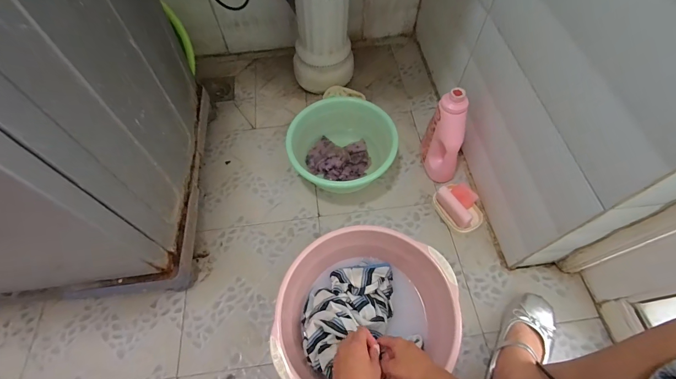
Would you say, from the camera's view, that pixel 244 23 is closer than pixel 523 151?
No

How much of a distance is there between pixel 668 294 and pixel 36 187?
918 mm

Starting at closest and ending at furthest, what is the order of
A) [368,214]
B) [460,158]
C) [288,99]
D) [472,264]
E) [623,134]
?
[623,134], [472,264], [368,214], [460,158], [288,99]

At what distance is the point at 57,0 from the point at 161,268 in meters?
0.434

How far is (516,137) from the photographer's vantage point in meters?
0.618

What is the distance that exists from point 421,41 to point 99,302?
1.163 metres

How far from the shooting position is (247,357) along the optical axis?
62.5 centimetres

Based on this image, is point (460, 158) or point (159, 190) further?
point (460, 158)

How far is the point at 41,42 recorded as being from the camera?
346 millimetres

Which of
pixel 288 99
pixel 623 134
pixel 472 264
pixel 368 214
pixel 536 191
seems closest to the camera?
pixel 623 134

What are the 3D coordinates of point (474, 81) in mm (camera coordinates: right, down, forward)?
(324, -258, 756)

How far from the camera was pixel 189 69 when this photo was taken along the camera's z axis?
83.3 cm

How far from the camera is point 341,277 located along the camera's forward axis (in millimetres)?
641

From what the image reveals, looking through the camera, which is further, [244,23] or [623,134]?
[244,23]

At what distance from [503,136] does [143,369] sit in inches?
33.81

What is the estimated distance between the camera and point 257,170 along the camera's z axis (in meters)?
0.851

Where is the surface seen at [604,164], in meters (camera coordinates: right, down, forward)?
(0.363, -0.034, 0.432)

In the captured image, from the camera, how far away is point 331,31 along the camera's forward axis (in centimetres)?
82.5

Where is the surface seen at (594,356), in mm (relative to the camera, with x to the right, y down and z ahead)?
(303, 198, 373)

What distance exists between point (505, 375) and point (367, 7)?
1031 mm

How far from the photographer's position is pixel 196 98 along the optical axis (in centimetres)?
83.3

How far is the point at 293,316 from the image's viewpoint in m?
0.603

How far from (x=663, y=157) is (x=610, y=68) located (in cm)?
12.5
